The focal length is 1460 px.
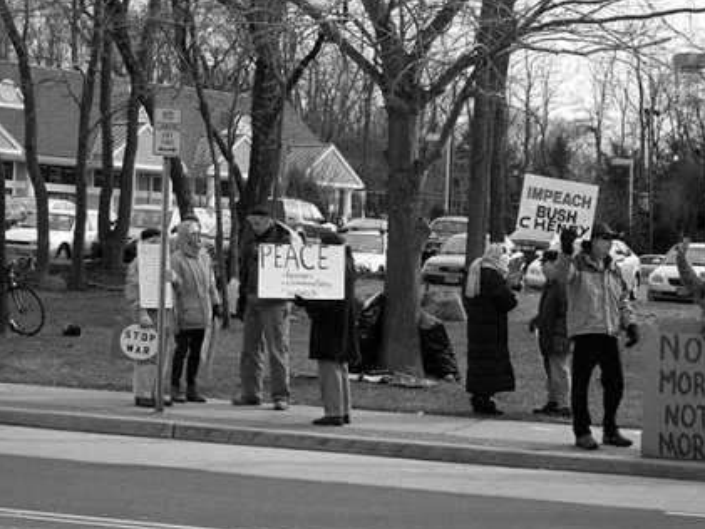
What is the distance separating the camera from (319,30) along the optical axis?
54.7 feet

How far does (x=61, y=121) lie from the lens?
5288cm

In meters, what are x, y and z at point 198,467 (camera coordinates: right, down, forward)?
(-1.17, 1.55, 11.10)

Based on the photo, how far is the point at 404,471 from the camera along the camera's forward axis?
11.4 m

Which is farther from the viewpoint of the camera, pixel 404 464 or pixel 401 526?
pixel 404 464

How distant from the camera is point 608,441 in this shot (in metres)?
12.6

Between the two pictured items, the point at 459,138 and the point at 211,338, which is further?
the point at 459,138

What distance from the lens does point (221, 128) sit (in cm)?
3867

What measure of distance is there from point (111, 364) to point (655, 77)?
7417 millimetres

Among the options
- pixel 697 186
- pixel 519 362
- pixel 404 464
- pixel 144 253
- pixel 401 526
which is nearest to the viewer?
pixel 401 526

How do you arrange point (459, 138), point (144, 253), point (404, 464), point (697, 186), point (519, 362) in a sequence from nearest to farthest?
point (404, 464)
point (144, 253)
point (519, 362)
point (697, 186)
point (459, 138)

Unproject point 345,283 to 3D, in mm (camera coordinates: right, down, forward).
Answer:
(-62, 177, 13450)

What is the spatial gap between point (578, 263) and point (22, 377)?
6.75 metres

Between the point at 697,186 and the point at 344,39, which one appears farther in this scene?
the point at 697,186

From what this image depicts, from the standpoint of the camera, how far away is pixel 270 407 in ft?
47.1

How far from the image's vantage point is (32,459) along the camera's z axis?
11138 millimetres

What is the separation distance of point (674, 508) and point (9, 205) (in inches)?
1305

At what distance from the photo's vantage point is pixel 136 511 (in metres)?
8.92

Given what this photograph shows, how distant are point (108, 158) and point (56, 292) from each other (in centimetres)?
569

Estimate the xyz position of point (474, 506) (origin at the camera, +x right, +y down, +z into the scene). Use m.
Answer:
(0.81, 1.61, 9.75)

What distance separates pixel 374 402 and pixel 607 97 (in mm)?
20463

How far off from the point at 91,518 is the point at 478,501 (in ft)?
9.07

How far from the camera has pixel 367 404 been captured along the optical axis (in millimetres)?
14715
